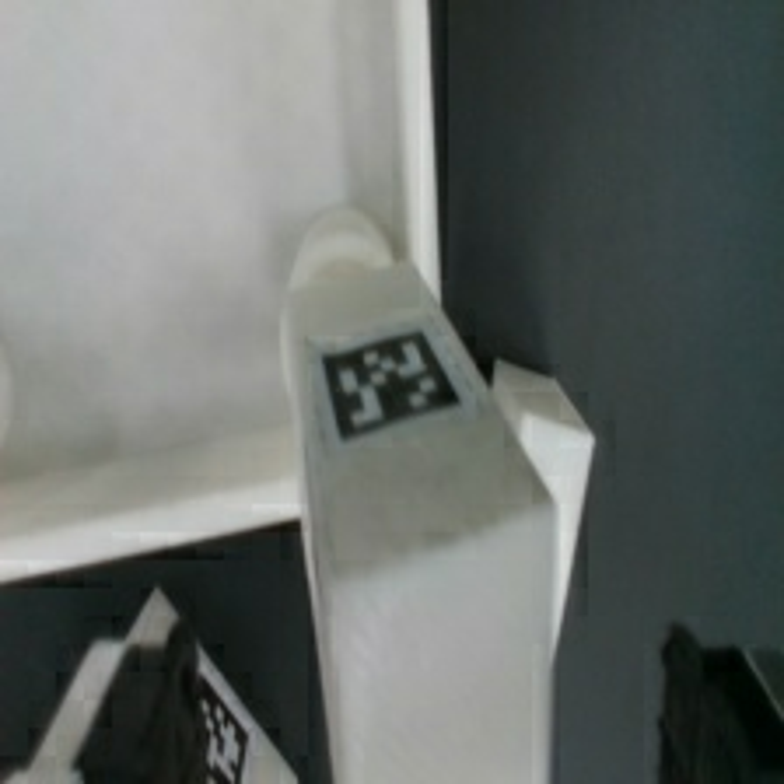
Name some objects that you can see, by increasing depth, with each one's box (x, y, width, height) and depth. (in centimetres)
1. white plastic part: [287, 266, 269, 518], 7.0 cm
2. white plastic part: [0, 427, 301, 154], 14.6 cm
3. white plastic part: [494, 360, 101, 291], 14.9 cm
4. white tray: [0, 0, 438, 581], 15.6 cm
5. white plastic part: [396, 0, 45, 298], 15.7 cm

